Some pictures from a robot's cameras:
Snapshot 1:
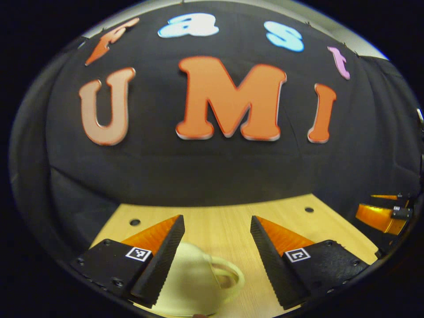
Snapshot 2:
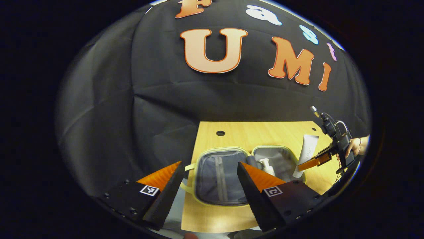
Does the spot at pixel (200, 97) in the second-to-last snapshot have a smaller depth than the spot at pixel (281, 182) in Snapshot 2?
No
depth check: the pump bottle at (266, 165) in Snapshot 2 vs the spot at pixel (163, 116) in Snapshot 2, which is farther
The spot at pixel (163, 116) in Snapshot 2
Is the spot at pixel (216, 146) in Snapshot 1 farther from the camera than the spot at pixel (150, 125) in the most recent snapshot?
No
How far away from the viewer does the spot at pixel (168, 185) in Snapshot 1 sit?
0.560 m
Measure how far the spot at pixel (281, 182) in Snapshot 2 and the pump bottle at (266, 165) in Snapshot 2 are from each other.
0.409 m
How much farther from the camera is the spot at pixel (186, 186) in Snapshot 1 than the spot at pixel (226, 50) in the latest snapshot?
0.153 m
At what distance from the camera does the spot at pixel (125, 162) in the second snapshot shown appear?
0.457 m
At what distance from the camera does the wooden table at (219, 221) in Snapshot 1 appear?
0.580 m
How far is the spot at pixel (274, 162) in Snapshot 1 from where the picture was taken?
0.532 m
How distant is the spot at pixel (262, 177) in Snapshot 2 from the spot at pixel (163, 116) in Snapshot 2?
0.721 m
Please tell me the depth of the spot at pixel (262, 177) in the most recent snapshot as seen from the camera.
0.097 m
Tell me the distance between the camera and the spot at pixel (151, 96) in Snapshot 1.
0.375 m
